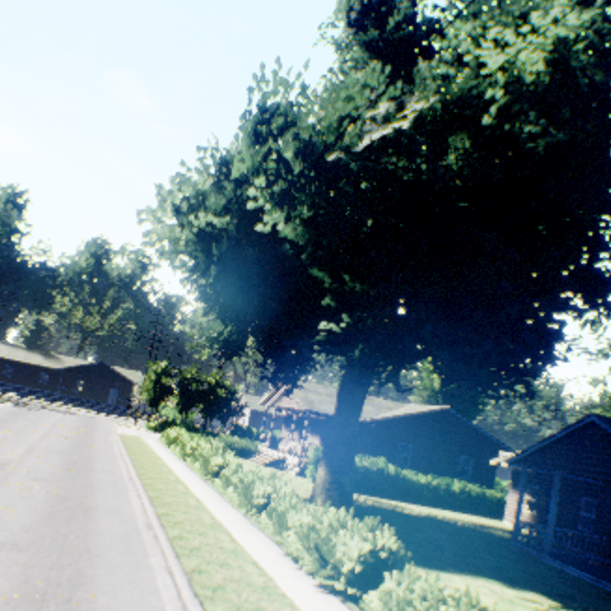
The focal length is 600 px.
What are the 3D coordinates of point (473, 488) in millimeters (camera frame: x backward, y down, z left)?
(-39105, 12086, -10769)

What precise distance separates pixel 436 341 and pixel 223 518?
30.1 feet

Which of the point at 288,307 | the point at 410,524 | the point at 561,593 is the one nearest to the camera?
the point at 561,593

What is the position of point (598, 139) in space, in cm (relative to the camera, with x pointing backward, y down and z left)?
(-1862, -468, -835)

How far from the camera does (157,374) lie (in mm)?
57239

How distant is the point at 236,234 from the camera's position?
78.3ft

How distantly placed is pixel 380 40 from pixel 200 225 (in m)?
9.20

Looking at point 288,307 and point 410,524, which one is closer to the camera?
point 288,307

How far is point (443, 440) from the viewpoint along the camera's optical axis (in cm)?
4328

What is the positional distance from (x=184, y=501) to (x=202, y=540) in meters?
5.32

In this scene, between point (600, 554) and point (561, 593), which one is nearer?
point (561, 593)

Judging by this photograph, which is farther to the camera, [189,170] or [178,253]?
[189,170]

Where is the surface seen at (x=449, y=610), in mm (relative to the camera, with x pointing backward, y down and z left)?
(-9126, 4759, -2201)

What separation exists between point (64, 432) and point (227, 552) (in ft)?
84.7

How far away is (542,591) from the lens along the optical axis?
1744cm

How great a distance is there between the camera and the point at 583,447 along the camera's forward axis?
2334 cm

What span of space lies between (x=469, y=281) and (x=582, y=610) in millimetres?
9681

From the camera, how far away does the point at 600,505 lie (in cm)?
2904

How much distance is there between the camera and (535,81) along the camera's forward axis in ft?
58.8

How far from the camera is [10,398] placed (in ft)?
198

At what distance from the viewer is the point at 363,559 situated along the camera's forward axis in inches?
463

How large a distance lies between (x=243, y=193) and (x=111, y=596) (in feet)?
59.2

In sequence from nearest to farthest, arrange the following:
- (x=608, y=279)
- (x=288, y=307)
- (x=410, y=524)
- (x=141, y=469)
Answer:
(x=288, y=307) → (x=141, y=469) → (x=410, y=524) → (x=608, y=279)
